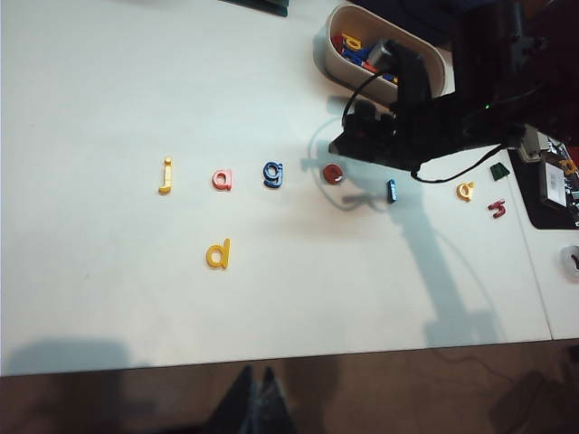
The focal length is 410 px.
Measured from the camera, the squarish red-orange letter located at (223, 180) is 18 in away.
Relative to the camera, the thin yellow stick letter located at (166, 175) sits at a depth of 17 in.
For the light blue letter located at (392, 190) versus the surface at (103, 341), closer to the camera is the surface at (103, 341).
The camera is separated from the surface at (389, 323) by 19 in.
Along the camera's viewing axis, the surface at (144, 76) is 19 in out.
